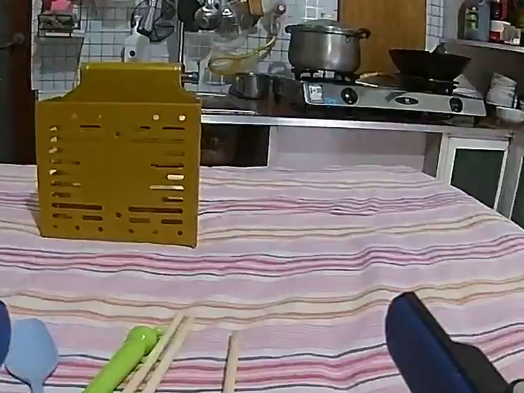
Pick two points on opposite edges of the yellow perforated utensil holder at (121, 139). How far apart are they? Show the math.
True span ~ 15.1 cm
Edges: (36, 152), (199, 155)
Span in the image = sqrt((199 - 36)**2 + (155 - 152)**2) = 163 px
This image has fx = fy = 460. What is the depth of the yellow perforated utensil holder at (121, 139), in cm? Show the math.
Distance from the camera = focal length * true span / span in the image = 460 * 15.1 / 163 = 42.6 cm
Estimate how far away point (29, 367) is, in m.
0.226
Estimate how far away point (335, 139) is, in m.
1.296
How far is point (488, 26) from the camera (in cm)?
159.9
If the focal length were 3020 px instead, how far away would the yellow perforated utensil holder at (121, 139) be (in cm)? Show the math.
Distance from the camera = focal length * true span / span in the image = 3020 * 15.1 / 163 = 279.8 cm
